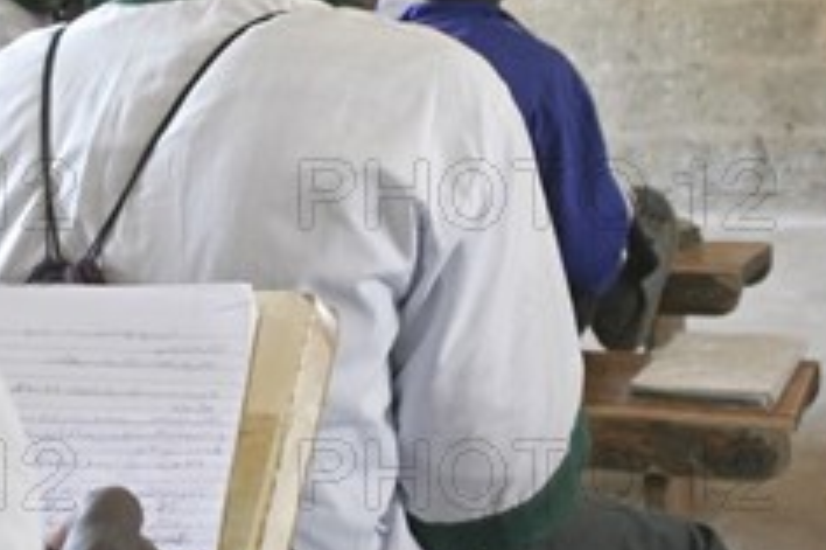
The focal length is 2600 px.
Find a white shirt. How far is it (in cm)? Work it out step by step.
Position in the image: (330, 225)
Opposite edges: (85, 22), (526, 499)
Size in pixels = √((526 − 85)² + (499 − 22)²) = 650 px
Physical size ≈ 40.3 cm
Distance from the camera = focal length × physical size / size in pixels = 2600 × 40.3 / 650 = 161.2 cm
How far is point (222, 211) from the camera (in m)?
1.589
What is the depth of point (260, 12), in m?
1.630
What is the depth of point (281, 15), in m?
1.619
